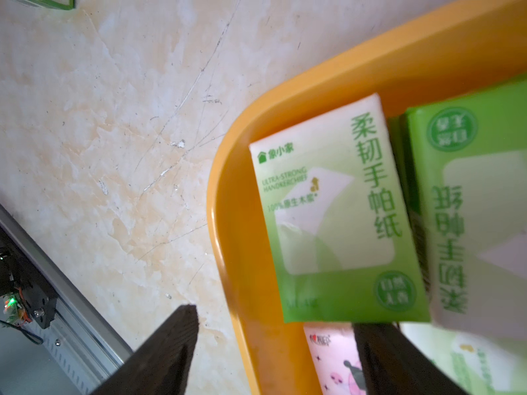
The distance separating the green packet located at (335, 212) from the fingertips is 52 mm.
